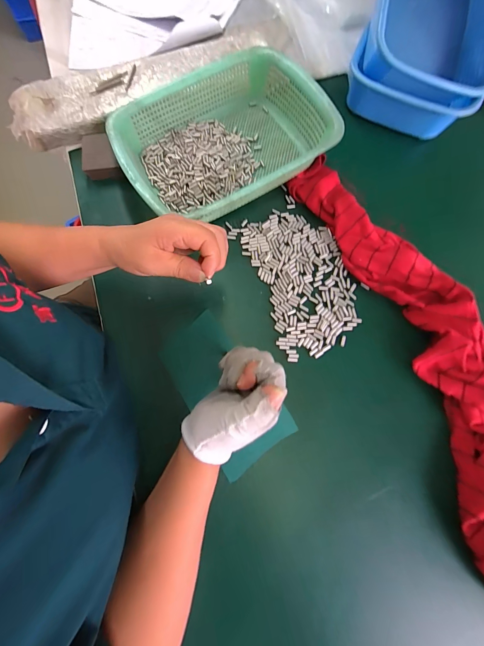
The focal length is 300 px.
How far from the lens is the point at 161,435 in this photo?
36.8cm

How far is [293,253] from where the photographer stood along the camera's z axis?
43.8 centimetres

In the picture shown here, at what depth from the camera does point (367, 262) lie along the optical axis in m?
0.421

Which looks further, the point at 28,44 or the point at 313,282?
the point at 28,44

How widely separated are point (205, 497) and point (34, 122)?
552mm

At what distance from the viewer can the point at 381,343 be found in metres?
0.421

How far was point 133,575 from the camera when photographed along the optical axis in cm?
29.7

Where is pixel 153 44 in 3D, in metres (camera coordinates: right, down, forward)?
(-0.170, -0.540, 0.498)

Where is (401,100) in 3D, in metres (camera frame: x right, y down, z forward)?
(0.249, -0.351, 0.444)

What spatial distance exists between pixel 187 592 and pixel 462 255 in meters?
0.763

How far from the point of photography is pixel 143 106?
392mm

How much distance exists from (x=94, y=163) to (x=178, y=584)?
20.16 inches

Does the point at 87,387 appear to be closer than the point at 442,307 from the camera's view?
Yes

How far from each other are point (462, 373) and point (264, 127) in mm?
451

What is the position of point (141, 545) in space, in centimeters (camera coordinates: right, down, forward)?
(-9.7, 20.5, 31.1)

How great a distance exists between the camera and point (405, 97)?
17.27 inches

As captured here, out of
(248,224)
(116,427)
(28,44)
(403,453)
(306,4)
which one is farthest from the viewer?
(28,44)

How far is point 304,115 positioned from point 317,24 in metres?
0.304

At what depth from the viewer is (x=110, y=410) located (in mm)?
272

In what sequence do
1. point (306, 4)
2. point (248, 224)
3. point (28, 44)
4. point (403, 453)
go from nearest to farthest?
point (403, 453)
point (248, 224)
point (306, 4)
point (28, 44)

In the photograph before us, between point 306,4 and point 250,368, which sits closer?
point 250,368

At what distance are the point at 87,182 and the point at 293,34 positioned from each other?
0.511 m

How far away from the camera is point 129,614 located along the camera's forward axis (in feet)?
0.926
